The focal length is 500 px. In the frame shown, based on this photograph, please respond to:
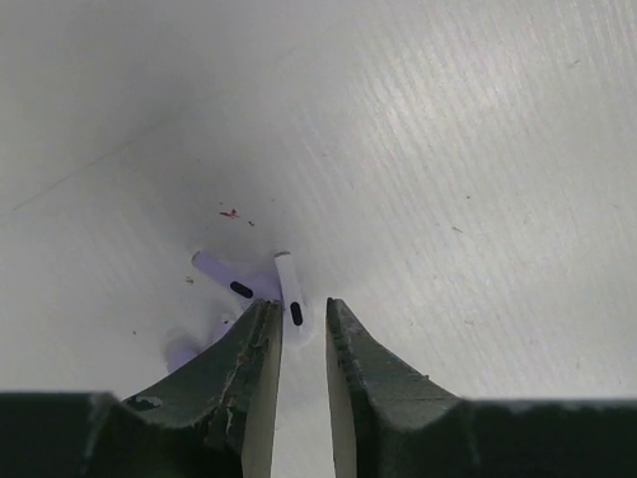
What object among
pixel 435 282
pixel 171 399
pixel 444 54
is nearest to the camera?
pixel 171 399

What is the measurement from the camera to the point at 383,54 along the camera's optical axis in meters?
0.147

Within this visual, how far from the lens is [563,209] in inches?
6.45

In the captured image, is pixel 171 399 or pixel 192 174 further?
pixel 192 174

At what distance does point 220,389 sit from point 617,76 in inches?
5.77

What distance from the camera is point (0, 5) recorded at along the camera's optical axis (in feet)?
0.459

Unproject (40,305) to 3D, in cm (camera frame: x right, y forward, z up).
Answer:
(-9.8, 17.0, -2.3)

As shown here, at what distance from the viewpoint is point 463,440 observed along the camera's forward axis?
3.2 cm

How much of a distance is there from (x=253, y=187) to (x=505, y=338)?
10.3 cm

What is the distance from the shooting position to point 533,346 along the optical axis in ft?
0.590

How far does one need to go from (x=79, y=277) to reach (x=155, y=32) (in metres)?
0.084

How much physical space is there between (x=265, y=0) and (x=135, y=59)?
0.137 ft

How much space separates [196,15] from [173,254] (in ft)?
0.244

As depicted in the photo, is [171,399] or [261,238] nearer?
[171,399]

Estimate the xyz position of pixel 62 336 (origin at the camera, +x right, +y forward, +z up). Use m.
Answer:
(-0.091, 0.174, -0.035)

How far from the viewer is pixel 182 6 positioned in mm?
141

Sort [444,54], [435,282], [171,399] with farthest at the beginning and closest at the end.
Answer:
[435,282]
[444,54]
[171,399]

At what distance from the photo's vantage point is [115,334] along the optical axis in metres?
0.174

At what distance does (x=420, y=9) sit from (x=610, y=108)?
66 millimetres

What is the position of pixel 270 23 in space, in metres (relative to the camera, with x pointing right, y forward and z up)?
(-0.014, 0.144, 0.062)

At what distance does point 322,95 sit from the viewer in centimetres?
15.0

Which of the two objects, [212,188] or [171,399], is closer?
[171,399]

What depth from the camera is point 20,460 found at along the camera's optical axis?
0.030 metres
